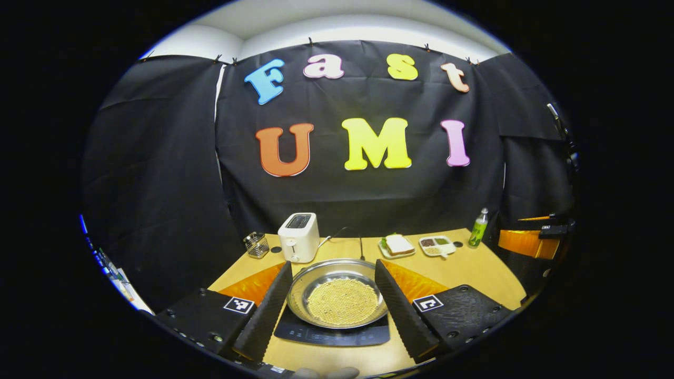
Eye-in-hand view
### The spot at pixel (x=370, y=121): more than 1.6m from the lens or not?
No

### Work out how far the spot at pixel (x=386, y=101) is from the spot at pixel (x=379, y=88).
It's about 0.099m.

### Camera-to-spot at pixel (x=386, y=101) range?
Close to 0.734m.

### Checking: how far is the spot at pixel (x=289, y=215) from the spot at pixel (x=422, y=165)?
About 0.760m.

